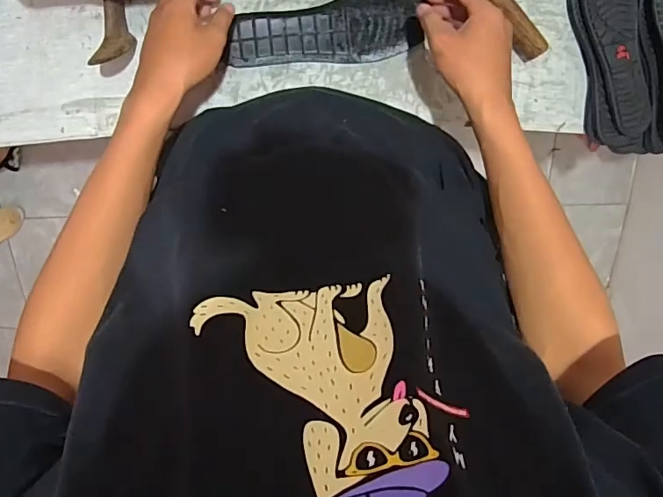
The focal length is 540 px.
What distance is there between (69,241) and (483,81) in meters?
0.364

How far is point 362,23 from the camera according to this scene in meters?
0.554

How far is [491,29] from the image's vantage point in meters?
0.441

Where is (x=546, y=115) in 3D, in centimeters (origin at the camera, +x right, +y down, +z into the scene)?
(26.4, -16.0, 61.4)

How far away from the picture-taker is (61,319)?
34.9 centimetres

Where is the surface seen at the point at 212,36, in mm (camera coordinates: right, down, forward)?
(-102, -182, 433)

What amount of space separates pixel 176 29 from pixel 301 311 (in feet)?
0.937

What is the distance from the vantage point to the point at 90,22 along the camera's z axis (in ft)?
1.721

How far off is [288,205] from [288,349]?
0.109m

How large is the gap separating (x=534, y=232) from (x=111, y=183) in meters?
0.335

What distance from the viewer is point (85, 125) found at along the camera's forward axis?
1.869 feet

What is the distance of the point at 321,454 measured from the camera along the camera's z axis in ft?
0.681

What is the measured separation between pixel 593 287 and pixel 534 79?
30.4 cm

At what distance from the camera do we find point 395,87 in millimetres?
584

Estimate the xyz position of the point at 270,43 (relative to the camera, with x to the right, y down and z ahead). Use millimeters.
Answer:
(-64, -219, 550)

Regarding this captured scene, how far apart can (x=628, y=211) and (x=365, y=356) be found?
5.085ft

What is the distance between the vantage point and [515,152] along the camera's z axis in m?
0.435

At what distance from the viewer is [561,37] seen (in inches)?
22.40
